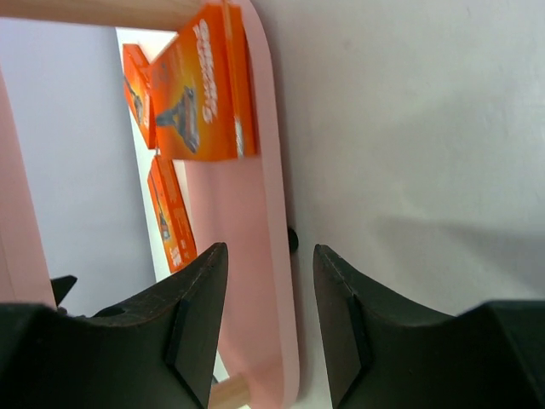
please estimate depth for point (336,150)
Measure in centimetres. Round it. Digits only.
21
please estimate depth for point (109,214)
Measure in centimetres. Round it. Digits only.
81
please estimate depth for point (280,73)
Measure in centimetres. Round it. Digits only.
24
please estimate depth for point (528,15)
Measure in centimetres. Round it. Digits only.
12
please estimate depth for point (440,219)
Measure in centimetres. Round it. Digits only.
16
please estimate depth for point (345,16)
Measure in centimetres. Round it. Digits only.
18
